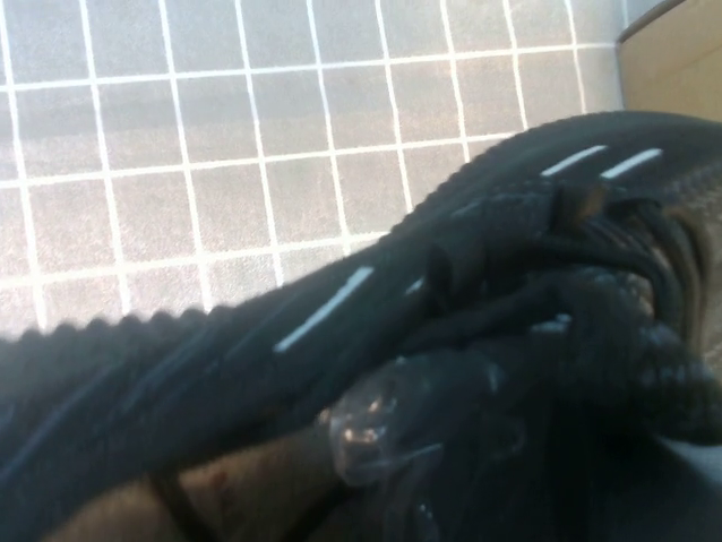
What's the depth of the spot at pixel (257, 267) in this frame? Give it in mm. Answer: About 360 millimeters.
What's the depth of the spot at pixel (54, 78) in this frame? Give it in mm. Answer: About 345 millimeters.
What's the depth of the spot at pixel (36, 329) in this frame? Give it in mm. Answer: About 332 millimeters.
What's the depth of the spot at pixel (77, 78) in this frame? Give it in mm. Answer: About 347 millimeters.
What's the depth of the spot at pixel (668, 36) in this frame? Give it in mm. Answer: About 370 millimeters.
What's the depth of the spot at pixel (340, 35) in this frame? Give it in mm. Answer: About 383 millimeters.
